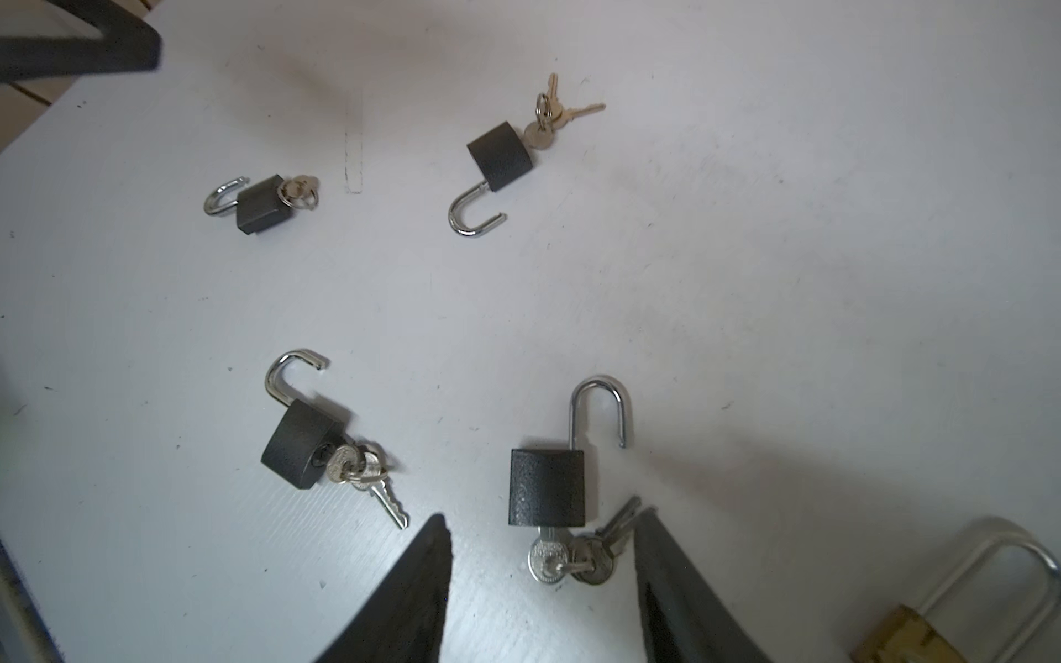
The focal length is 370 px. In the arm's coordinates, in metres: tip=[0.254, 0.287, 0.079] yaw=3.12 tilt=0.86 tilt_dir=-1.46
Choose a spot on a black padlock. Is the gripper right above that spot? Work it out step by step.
Black padlock: at (547, 488)
Spot straight below the gripper: (563, 514)
Gap right in the image ≈ -0.006 m
Gap up in the image ≈ 0.009 m
Image right, in the arm's axes = (cos(yaw), sin(yaw)) = (cos(3.12), sin(3.12)) = (-1.000, 0.022)
Image up, in the arm's axes = (-sin(yaw), cos(yaw)) = (-0.022, -1.000)
Move = gap right × image right + gap up × image up = -0.006 × (-1.000, 0.022) + 0.009 × (-0.022, -1.000) = (0.006, -0.009) m
New position = tip + move = (0.254, 0.287) + (0.006, -0.009) = (0.260, 0.278) m
Distance to move = √(0.006² + (-0.009)²) = 0.011 m
Lined up (within 0.02 m)? 0.011 < 0.02, so yes
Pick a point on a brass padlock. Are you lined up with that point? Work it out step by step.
Brass padlock: at (902, 639)
Spot straight below the gripper: (563, 514)
Gap right in the image ≈ 0.111 m
Gap up in the image ≈ -0.035 m
Image right, in the arm's axes = (cos(yaw), sin(yaw)) = (cos(3.12), sin(3.12)) = (-1.000, 0.022)
Image up, in the arm's axes = (-sin(yaw), cos(yaw)) = (-0.022, -1.000)
Move = gap right × image right + gap up × image up = 0.111 × (-1.000, 0.022) + (-0.035) × (-0.022, -1.000) = (-0.110, 0.037) m
New position = tip + move = (0.254, 0.287) + (-0.110, 0.037) = (0.144, 0.324) m
Distance to move = √((-0.110)² + 0.037²) = 0.116 m
Lined up (within 0.02 m)? 0.116 ≥ 0.02, so no
